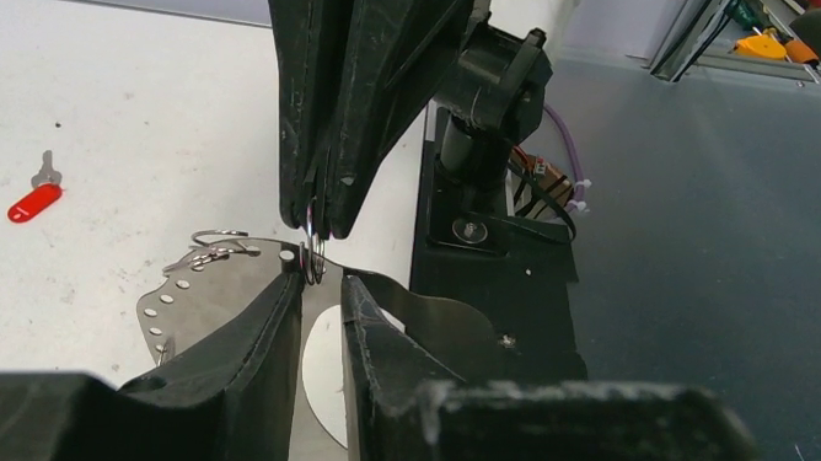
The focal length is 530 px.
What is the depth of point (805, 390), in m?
0.39
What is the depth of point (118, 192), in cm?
47.5
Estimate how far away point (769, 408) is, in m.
0.37
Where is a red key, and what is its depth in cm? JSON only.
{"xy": [47, 193], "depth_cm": 46.9}
